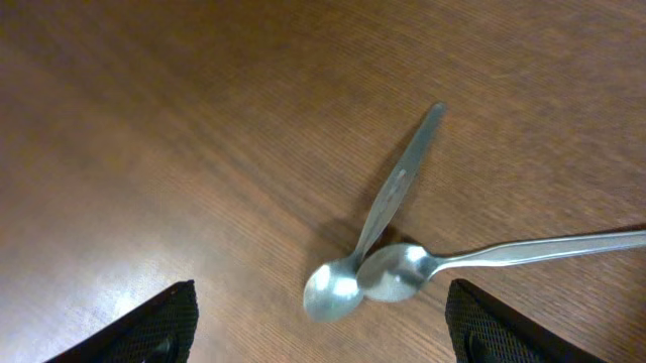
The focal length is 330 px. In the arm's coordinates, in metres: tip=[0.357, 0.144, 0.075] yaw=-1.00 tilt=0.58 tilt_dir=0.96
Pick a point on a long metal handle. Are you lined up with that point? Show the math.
Long metal handle: pixel (391, 195)
Where the gripper would land: (358, 257)
Offset right in the image ≈ 0.017 m
Offset up in the image ≈ 0.033 m
Image right, in the arm's axes = (cos(yaw), sin(yaw)) = (cos(-1.00), sin(-1.00)) = (0.540, -0.841)
Image up, in the arm's axes = (-sin(yaw), cos(yaw)) = (0.841, 0.540)
Move = offset right · image right + offset up · image up = 0.017 · (0.540, -0.841) + 0.033 · (0.841, 0.540) = (0.037, 0.004) m
Goal = tip + move = (0.357, 0.144) + (0.037, 0.004) = (0.394, 0.148) m
Distance to move = √(0.037² + 0.004²) = 0.037 m
Lined up (within 0.02 m)? 0.037 ≥ 0.02, so no
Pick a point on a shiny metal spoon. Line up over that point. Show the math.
Shiny metal spoon: pixel (398, 270)
Where the gripper would land: (358, 257)
Offset right in the image ≈ 0.020 m
Offset up in the image ≈ -0.006 m
Image right, in the arm's axes = (cos(yaw), sin(yaw)) = (cos(-1.00), sin(-1.00)) = (0.540, -0.841)
Image up, in the arm's axes = (-sin(yaw), cos(yaw)) = (0.841, 0.540)
Move = offset right · image right + offset up · image up = 0.020 · (0.540, -0.841) + (-0.006) · (0.841, 0.540) = (0.006, -0.020) m
Goal = tip + move = (0.357, 0.144) + (0.006, -0.020) = (0.363, 0.124) m
Distance to move = √(0.006² + (-0.020)²) = 0.021 m
Lined up already (within 0.02 m)? 0.021 ≥ 0.02, so no
